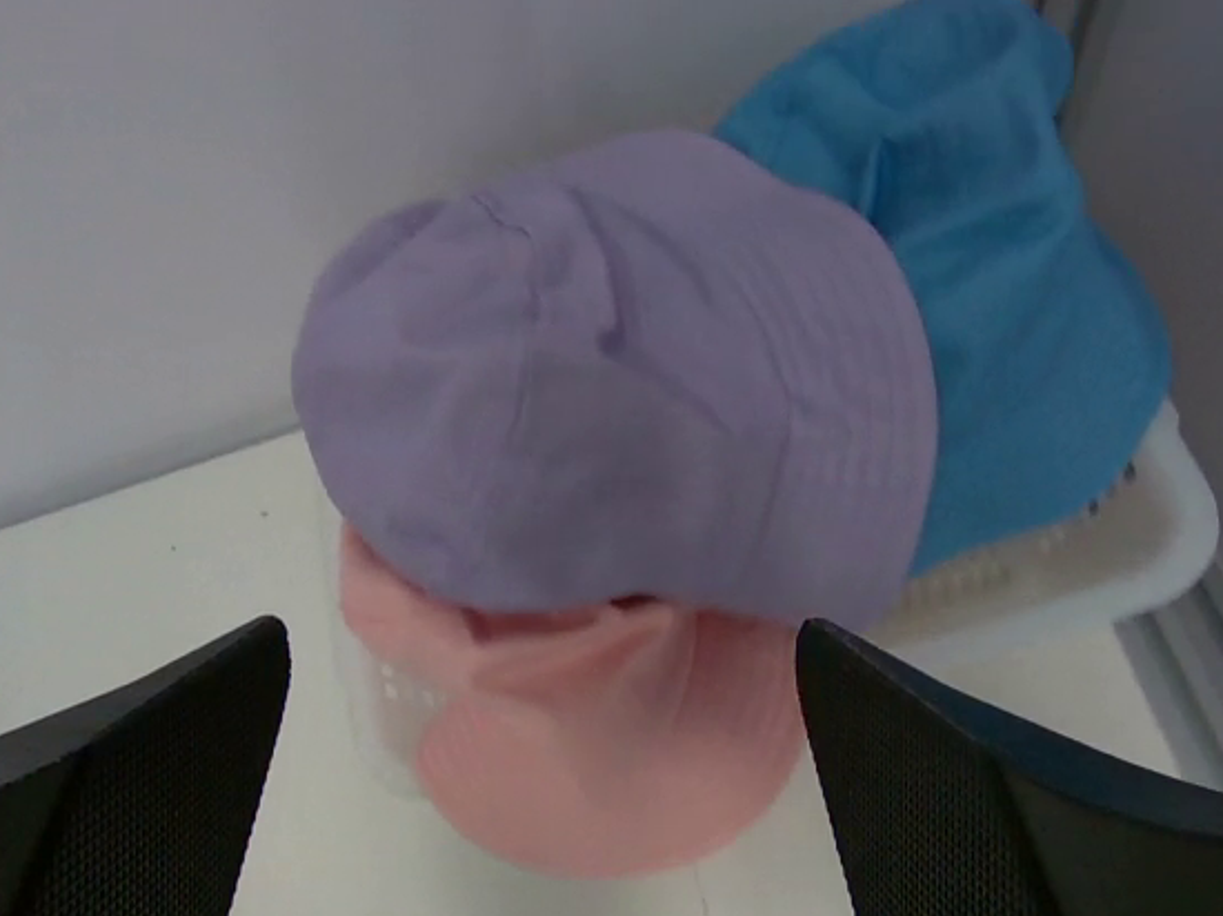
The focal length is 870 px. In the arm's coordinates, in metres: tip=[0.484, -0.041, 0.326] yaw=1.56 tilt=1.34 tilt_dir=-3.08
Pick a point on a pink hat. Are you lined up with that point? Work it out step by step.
Pink hat: at (588, 748)
Going straight down, the gripper lands at: (690, 783)
Error right in the image ≈ -0.028 m
Error up in the image ≈ 0.009 m
Image right, in the arm's axes = (cos(yaw), sin(yaw)) = (cos(1.56), sin(1.56)) = (0.011, 1.000)
Image up, in the arm's axes = (-sin(yaw), cos(yaw)) = (-1.000, 0.011)
Move = error right × image right + error up × image up = -0.028 × (0.011, 1.000) + 0.009 × (-1.000, 0.011) = (-0.009, -0.028) m
Target = tip + move = (0.484, -0.041) + (-0.009, -0.028) = (0.475, -0.069) m
Length of the move = √((-0.009)² + (-0.028)²) = 0.029 m
Lined up (within 0.02 m)? 0.029 ≥ 0.02, so no
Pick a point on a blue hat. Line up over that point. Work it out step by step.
Blue hat: at (1006, 261)
Going straight down, the gripper lands at: (690, 783)
Error right in the image ≈ 0.115 m
Error up in the image ≈ 0.132 m
Image right, in the arm's axes = (cos(yaw), sin(yaw)) = (cos(1.56), sin(1.56)) = (0.011, 1.000)
Image up, in the arm's axes = (-sin(yaw), cos(yaw)) = (-1.000, 0.011)
Move = error right × image right + error up × image up = 0.115 × (0.011, 1.000) + 0.132 × (-1.000, 0.011) = (-0.131, 0.116) m
Target = tip + move = (0.484, -0.041) + (-0.131, 0.116) = (0.353, 0.075) m
Length of the move = √((-0.131)² + 0.116²) = 0.175 m
Lined up already (within 0.02 m)? 0.175 ≥ 0.02, so no
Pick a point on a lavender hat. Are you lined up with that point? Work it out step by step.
Lavender hat: at (630, 370)
Going straight down, the gripper lands at: (690, 783)
Error right in the image ≈ 0.007 m, ignoring height (the point only appears left of the landing spot because of the viewpoint)
Error up in the image ≈ 0.092 m
Image right, in the arm's axes = (cos(yaw), sin(yaw)) = (cos(1.56), sin(1.56)) = (0.011, 1.000)
Image up, in the arm's axes = (-sin(yaw), cos(yaw)) = (-1.000, 0.011)
Move = error right × image right + error up × image up = 0.007 × (0.011, 1.000) + 0.092 × (-1.000, 0.011) = (-0.092, 0.008) m
Target = tip + move = (0.484, -0.041) + (-0.092, 0.008) = (0.392, -0.033) m
Length of the move = √((-0.092)² + 0.008²) = 0.092 m
Lined up (within 0.02 m)? 0.092 ≥ 0.02, so no
